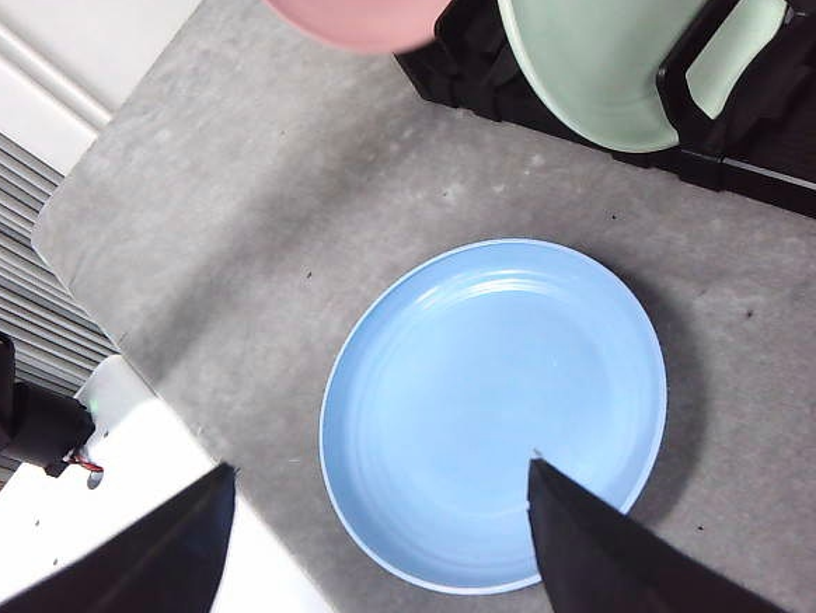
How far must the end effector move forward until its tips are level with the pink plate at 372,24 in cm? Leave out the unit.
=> 36.8
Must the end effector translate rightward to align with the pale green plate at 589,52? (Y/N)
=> Y
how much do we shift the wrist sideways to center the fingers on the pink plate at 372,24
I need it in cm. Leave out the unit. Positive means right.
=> -0.4
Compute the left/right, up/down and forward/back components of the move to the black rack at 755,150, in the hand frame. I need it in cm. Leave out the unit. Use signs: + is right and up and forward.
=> [19.6, 4.0, 23.9]
